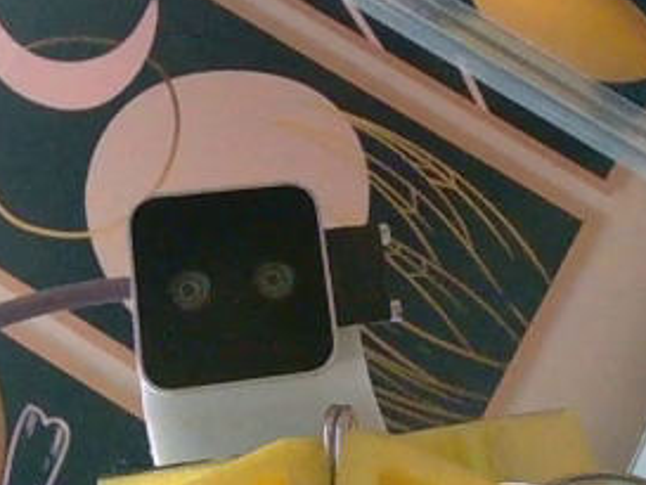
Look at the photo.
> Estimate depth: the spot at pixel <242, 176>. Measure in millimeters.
837 millimeters.
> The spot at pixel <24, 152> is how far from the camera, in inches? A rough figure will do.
32 inches.
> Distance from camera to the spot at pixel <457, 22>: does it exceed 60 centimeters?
Yes.
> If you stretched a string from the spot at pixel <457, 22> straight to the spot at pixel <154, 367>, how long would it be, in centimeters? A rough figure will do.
71 centimeters.
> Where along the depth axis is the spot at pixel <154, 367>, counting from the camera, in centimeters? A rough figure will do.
20 centimeters.
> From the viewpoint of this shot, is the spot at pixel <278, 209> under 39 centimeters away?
Yes.
